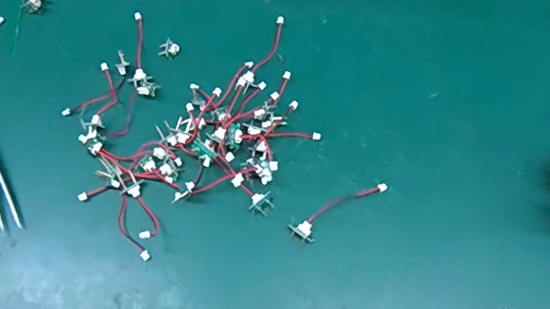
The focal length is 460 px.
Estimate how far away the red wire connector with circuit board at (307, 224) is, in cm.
27.4
